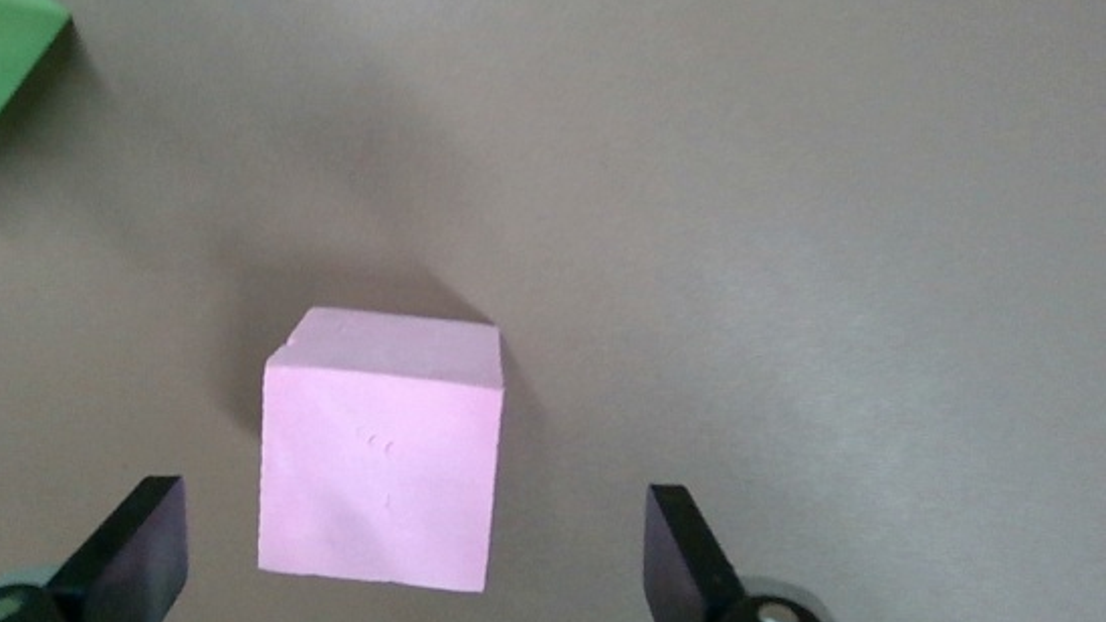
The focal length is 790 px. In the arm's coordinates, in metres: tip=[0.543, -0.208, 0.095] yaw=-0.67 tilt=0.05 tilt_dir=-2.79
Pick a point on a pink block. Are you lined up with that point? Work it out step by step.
Pink block: at (382, 404)
Going straight down, the gripper lands at: (431, 443)
Error right in the image ≈ -0.012 m
Error up in the image ≈ 0.011 m
Image right, in the arm's axes = (cos(yaw), sin(yaw)) = (cos(-0.67), sin(-0.67)) = (0.784, -0.621)
Image up, in the arm's axes = (-sin(yaw), cos(yaw)) = (0.621, 0.784)
Move = error right × image right + error up × image up = -0.012 × (0.784, -0.621) + 0.011 × (0.621, 0.784) = (-0.003, 0.016) m
Target = tip + move = (0.543, -0.208) + (-0.003, 0.016) = (0.540, -0.192) m
Distance to move = √((-0.003)² + 0.016²) = 0.016 m
Lined up (within 0.02 m)? 0.016 < 0.02, so yes
